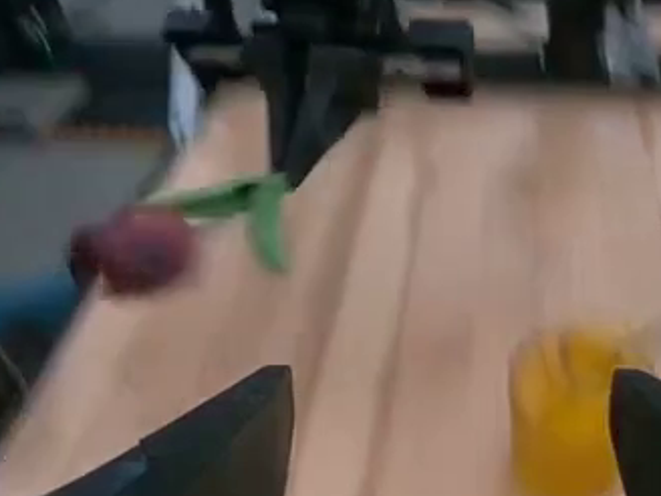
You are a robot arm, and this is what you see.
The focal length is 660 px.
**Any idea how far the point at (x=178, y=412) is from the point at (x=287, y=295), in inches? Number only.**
4.5

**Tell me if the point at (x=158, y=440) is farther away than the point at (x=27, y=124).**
no

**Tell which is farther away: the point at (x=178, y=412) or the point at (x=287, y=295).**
point at (x=287, y=295)

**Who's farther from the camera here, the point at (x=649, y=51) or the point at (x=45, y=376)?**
point at (x=649, y=51)

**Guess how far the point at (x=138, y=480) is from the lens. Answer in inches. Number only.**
2.6

